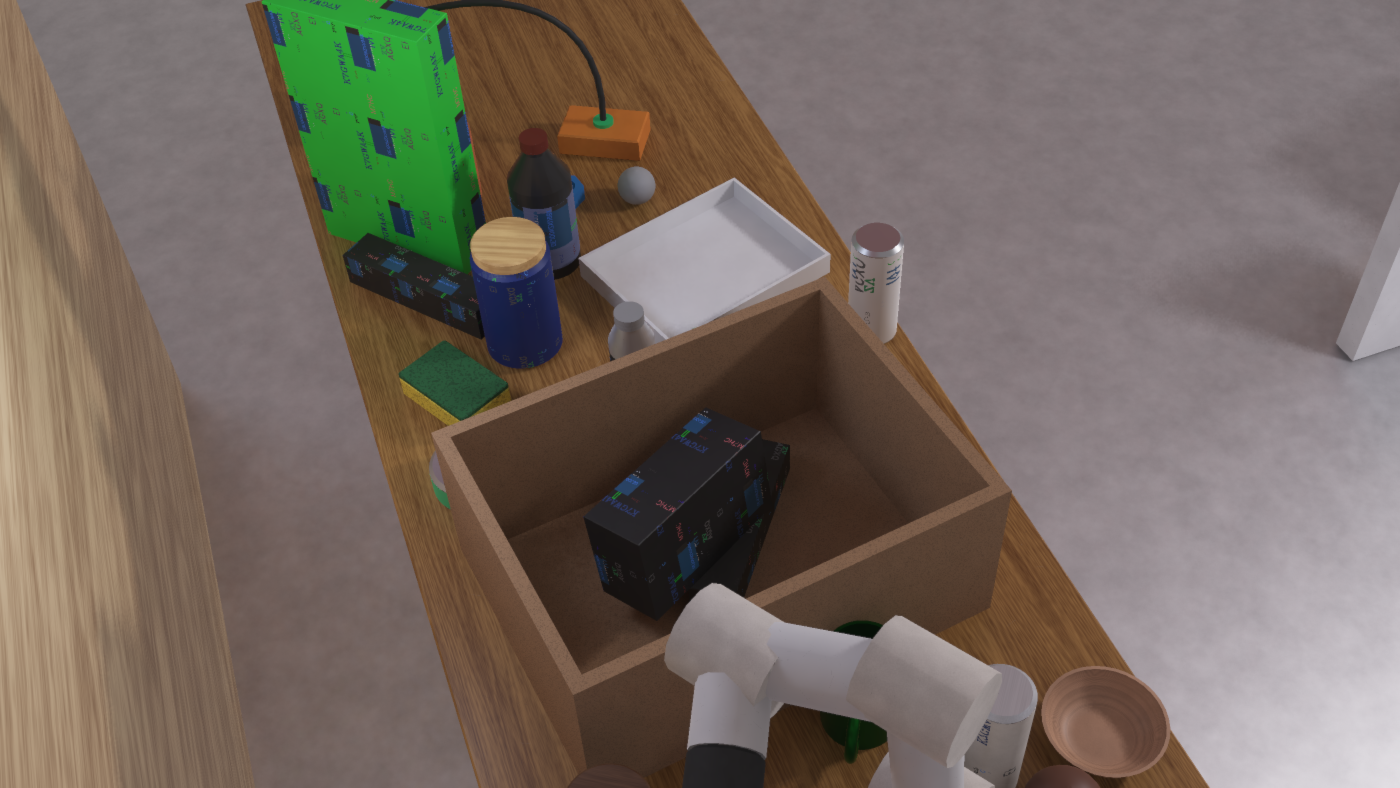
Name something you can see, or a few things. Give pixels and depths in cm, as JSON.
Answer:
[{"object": "box", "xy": [382, 121], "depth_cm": 155.7}, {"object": "jar", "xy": [516, 292], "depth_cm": 149.3}]

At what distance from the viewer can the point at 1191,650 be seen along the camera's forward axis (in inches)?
82.63

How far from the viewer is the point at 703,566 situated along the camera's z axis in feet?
4.377

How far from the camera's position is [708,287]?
1.652 meters

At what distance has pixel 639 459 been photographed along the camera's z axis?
144.0 cm

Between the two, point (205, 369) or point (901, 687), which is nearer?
point (901, 687)

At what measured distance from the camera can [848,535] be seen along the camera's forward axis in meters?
1.413

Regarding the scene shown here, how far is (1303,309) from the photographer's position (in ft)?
8.366

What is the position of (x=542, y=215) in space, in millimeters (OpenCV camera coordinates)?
(-170, -193, 1604)

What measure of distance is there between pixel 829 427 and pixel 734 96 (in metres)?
0.575

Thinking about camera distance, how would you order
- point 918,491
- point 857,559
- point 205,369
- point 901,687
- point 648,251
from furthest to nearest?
point 205,369
point 648,251
point 918,491
point 857,559
point 901,687

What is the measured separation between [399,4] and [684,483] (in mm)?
589

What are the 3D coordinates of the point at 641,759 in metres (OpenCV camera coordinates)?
(-0.048, 0.302, 1.229)

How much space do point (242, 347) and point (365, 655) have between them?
70.6 cm

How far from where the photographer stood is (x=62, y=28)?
328.0 cm

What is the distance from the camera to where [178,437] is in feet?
7.519

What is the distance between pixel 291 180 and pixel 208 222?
18.1cm

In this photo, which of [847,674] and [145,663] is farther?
[145,663]
